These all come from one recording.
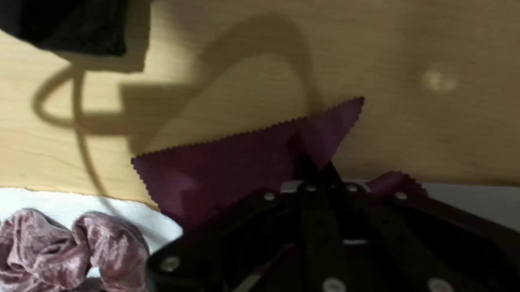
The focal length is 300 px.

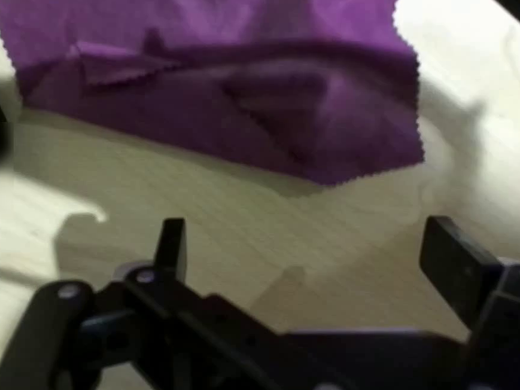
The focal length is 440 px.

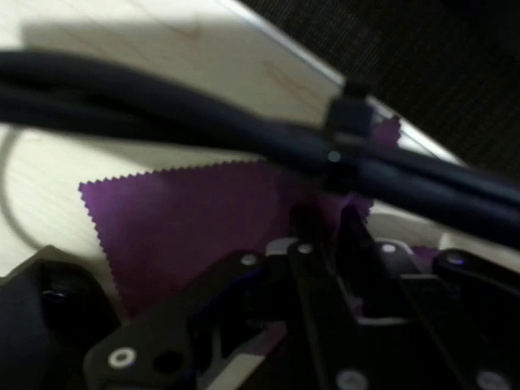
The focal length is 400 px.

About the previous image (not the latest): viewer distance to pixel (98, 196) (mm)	208
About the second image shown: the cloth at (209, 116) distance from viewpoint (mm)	194
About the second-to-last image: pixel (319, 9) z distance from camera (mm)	180
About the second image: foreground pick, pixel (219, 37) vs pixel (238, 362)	pixel (238, 362)
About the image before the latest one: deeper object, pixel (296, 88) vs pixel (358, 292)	pixel (358, 292)
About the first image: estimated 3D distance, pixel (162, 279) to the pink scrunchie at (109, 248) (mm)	133
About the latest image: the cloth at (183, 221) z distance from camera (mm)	177
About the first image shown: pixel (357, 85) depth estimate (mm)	156
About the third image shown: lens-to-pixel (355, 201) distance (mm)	163
